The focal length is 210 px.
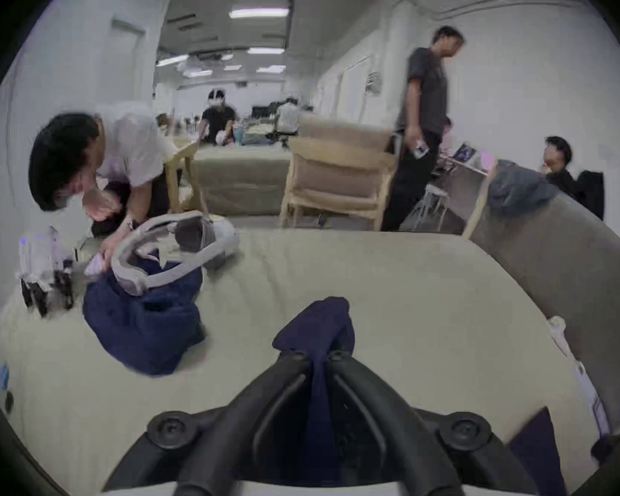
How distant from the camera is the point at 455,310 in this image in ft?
1.384

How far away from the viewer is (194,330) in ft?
1.021

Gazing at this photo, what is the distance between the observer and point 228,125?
2.249m

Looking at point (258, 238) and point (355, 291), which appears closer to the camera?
point (355, 291)

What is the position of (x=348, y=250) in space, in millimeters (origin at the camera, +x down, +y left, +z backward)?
(7, -110, -598)

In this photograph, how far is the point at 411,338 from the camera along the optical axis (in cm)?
35.3

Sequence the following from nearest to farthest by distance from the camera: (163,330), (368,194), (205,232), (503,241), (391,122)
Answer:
1. (163,330)
2. (205,232)
3. (503,241)
4. (368,194)
5. (391,122)

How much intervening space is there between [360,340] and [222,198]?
61.62 inches

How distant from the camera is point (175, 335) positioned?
0.908 ft

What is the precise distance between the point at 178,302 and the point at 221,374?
0.138 m

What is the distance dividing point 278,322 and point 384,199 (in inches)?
35.61

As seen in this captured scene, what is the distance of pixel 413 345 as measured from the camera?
34.1 centimetres

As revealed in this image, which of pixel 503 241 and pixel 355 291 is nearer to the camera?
pixel 355 291

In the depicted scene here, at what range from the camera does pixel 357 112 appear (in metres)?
3.673

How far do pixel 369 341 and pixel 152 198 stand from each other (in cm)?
84.2

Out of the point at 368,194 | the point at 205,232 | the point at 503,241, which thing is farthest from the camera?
the point at 368,194

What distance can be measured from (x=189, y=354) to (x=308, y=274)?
1.011 ft

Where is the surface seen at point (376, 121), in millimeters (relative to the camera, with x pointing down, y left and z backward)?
(-2075, -1056, -2937)

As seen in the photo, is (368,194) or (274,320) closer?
(274,320)

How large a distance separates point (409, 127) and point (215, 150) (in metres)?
1.689

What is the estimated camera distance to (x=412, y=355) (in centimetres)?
32.2

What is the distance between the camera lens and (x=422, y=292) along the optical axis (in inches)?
18.55

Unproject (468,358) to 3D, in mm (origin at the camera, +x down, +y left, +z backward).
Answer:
(223, -320, -305)
